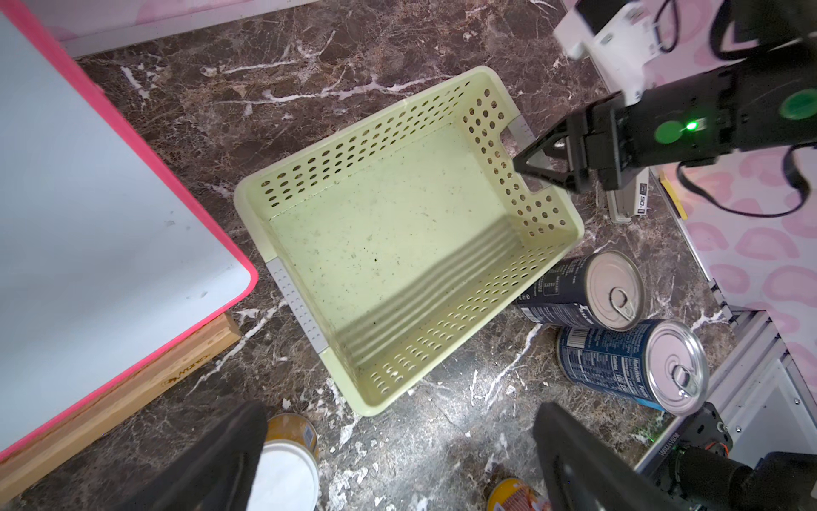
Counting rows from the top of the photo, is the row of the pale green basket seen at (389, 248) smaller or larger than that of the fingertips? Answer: smaller
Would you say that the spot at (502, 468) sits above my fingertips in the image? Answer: no
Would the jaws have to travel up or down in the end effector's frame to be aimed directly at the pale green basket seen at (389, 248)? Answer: down
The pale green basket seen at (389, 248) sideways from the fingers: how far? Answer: left 1.2 centimetres
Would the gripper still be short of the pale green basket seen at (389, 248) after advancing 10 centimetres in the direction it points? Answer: yes
